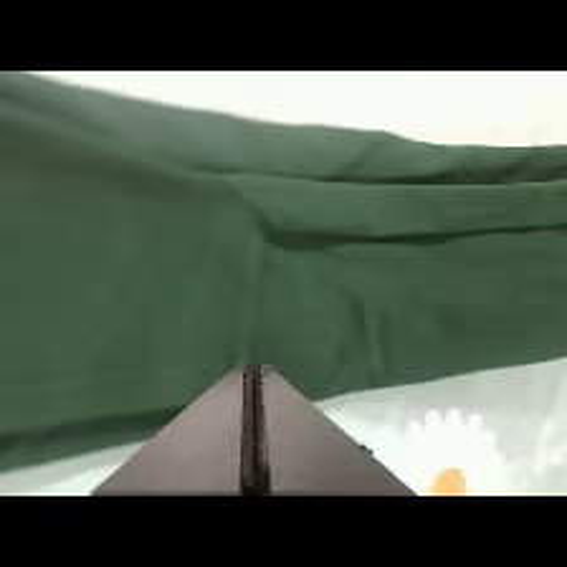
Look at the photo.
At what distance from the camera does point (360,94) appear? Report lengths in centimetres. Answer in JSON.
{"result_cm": 42.1}

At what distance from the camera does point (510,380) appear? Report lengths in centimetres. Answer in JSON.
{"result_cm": 46.5}

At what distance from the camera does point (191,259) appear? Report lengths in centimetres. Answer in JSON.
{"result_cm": 34.0}

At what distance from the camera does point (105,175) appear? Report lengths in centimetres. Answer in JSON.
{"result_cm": 31.5}

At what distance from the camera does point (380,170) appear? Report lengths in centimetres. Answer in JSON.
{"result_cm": 42.1}

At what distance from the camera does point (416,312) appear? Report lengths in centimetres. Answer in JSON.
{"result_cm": 41.9}

